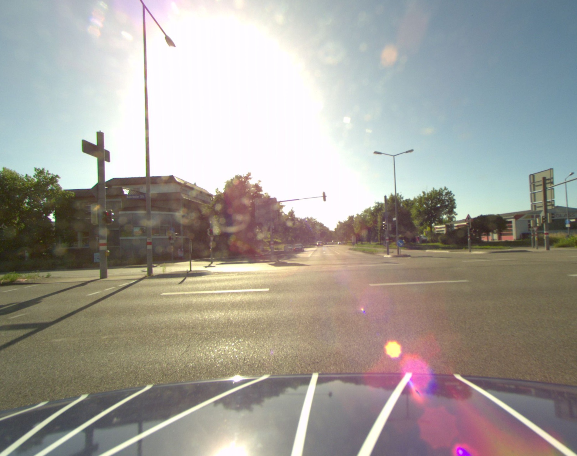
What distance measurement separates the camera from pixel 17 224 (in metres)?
34.6

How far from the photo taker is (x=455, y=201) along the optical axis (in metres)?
48.8

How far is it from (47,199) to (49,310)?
111ft

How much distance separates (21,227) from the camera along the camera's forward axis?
35312mm

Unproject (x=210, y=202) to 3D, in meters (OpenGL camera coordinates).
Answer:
(-14.15, 4.73, -53.11)

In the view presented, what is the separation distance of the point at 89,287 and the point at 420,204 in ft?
173

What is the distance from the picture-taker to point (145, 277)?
13636 millimetres

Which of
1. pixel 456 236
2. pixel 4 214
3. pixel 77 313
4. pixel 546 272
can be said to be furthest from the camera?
pixel 456 236

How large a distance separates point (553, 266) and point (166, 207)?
43.2 m

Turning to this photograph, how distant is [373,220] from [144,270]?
46.9 m

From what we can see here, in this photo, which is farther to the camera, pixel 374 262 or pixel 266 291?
pixel 374 262

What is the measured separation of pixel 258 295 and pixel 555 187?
85.9ft

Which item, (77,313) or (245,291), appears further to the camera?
(245,291)

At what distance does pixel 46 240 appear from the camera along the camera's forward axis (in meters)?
36.1

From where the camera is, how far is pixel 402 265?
14.5 meters

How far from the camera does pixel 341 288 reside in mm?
8476

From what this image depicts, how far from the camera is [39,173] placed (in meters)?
33.9

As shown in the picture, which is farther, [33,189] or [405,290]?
[33,189]

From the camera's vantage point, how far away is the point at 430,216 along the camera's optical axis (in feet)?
162

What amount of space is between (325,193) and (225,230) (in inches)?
857

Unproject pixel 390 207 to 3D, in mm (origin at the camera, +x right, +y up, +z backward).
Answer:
(18333, 3710, -47625)

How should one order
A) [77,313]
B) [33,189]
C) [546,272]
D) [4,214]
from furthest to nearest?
[33,189] → [4,214] → [546,272] → [77,313]

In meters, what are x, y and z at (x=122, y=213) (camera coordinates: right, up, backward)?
(-20.55, 1.80, -37.19)
